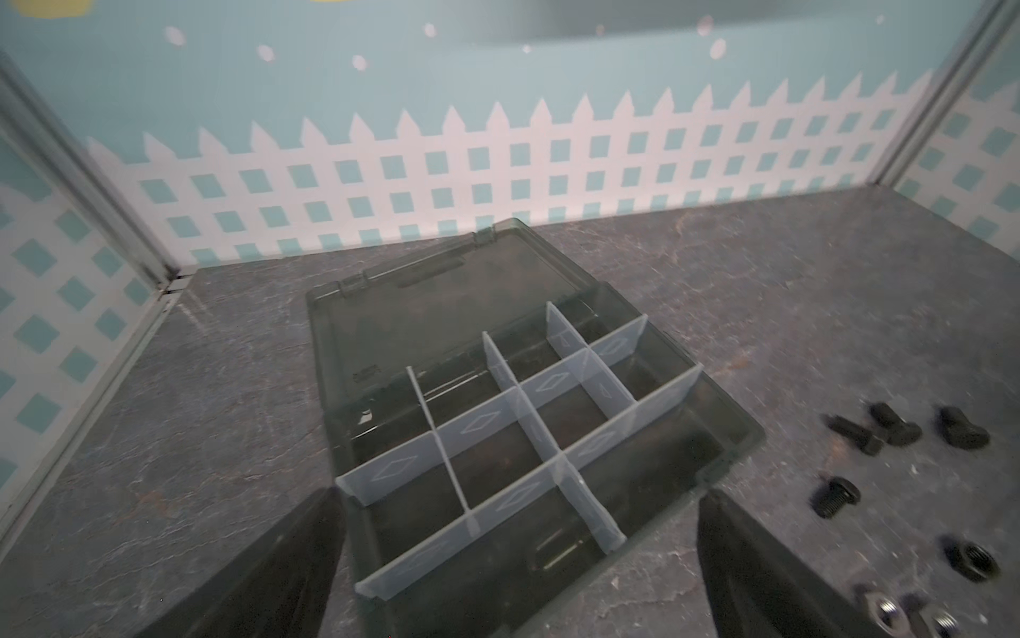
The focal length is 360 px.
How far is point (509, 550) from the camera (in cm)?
25.9
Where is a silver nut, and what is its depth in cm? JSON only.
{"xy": [887, 614], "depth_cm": 23.4}
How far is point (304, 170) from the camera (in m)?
0.48
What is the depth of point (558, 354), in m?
0.38
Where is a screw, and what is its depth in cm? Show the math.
Pixel: (844, 493)
Edge pixels: (827, 518), (850, 481)
Size in the image = sqrt((850 - 827)^2 + (518 - 481)^2) = 44 px
Actual size ≈ 3.2 cm
Distance = focal length * actual size / size in the image = 360 * 3.2 / 44 = 26.2 cm
